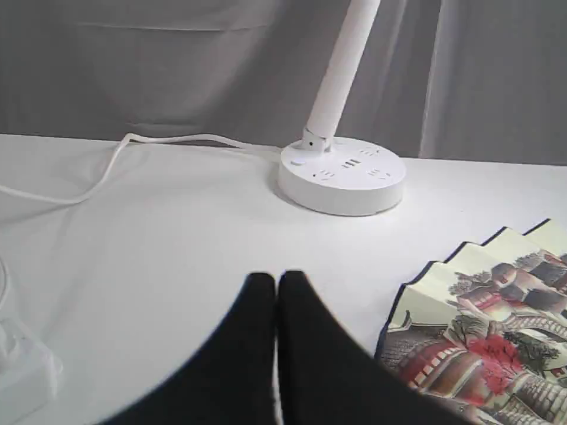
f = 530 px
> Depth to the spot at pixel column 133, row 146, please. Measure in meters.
Somewhere near 0.703 m.
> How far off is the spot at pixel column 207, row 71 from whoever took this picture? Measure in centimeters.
About 144.9 cm.
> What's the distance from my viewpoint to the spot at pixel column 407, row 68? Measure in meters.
Roughly 1.359 m from the viewpoint.
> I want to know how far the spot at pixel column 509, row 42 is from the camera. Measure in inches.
50.7 in.
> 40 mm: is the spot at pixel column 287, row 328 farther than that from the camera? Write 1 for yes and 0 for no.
1
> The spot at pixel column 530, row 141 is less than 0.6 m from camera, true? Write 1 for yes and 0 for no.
0
